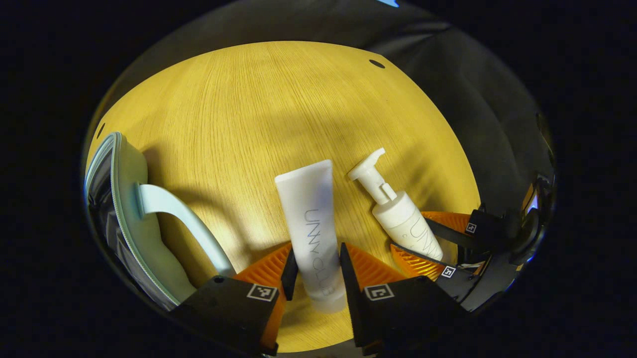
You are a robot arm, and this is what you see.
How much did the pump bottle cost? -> Can't tell from the photo.
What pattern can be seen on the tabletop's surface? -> It has a fine, streaky wood grain.
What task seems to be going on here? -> A gripper seems to be picking up or placing a white squeeze tube.
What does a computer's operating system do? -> It manages the hardware and lets other programs run on the computer.
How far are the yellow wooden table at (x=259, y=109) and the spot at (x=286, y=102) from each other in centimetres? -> 3.8
